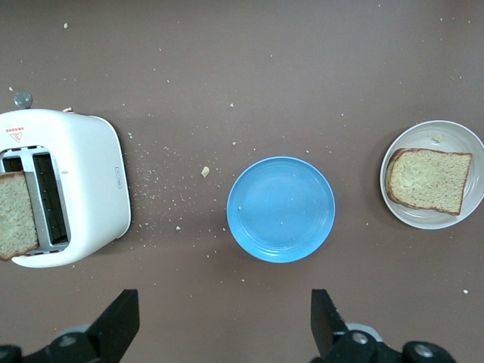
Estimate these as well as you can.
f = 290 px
- Closer to the TCP: the toaster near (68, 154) or the blue plate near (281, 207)?
A: the toaster
B: the blue plate
- A
